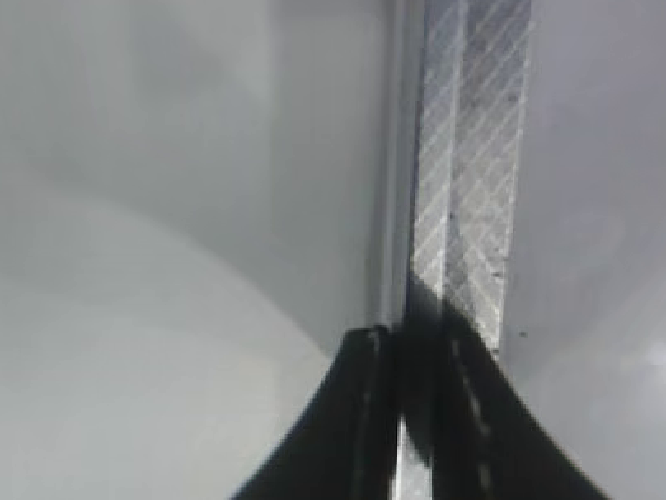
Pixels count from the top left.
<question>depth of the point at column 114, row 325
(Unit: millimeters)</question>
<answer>Roughly 124 mm.</answer>
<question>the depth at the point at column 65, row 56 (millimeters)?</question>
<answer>Roughly 105 mm.</answer>
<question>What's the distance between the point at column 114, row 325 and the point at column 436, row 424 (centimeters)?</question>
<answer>Roughly 5.5 cm.</answer>
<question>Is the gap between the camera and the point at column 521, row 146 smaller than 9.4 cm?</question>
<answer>Nope.</answer>
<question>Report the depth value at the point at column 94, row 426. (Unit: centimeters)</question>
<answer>Roughly 13.1 cm.</answer>
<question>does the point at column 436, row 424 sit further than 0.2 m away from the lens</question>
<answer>Nope.</answer>
